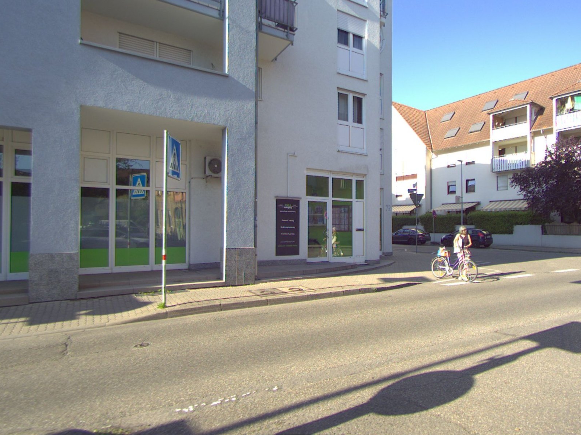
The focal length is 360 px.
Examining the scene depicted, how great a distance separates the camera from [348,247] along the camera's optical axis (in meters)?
14.1

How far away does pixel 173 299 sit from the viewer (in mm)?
8588

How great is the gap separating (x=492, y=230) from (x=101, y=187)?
29882 mm

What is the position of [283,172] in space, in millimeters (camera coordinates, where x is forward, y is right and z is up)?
(11913, -241, 1460)

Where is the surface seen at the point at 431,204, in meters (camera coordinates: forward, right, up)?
(38.63, 15.32, 1.33)

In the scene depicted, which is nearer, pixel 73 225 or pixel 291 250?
pixel 73 225

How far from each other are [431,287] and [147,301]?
8.14m

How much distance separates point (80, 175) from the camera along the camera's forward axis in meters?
9.20

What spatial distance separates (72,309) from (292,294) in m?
5.05

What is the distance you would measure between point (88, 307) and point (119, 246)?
2133mm

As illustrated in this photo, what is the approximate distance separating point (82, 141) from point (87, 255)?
9.02ft

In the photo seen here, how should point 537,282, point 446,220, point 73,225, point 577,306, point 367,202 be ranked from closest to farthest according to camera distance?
point 73,225 < point 577,306 < point 537,282 < point 367,202 < point 446,220

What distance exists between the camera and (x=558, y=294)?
8.90 metres

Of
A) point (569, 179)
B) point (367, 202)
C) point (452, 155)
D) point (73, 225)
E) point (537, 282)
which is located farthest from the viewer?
point (452, 155)

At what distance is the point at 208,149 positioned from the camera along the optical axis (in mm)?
10103

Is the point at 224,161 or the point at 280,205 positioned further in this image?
the point at 280,205

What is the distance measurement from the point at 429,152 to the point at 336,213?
2857 cm

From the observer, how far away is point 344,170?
43.2 ft

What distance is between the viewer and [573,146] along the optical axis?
24350mm

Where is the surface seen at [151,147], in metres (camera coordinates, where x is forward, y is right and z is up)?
(9.59, -3.71, 1.79)

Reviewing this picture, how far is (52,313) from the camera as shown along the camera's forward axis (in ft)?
23.7

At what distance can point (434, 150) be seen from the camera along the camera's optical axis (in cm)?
3832

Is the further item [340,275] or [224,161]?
[340,275]
